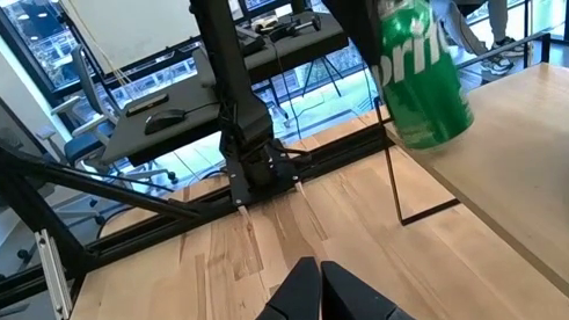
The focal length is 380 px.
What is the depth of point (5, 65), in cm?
279.3
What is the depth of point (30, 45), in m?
3.004
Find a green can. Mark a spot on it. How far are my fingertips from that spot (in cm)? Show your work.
Where the fingertips would meet: pixel (327, 272), depth: about 10.9 cm
Green can: pixel (416, 75), depth: about 30.4 cm
Forward = object depth - fingertip depth = 30.4 - 10.9 = 19.5 cm
Right of the fingertips: about 9.1 cm
Down from the fingertips: about -12.6 cm
Straight-line distance = sqrt(forward^2 + right^2 + down^2) = sqrt(19.5^2 + 9.1^2 + (-12.6)^2) = 24.9 cm
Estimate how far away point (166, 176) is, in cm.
298.8
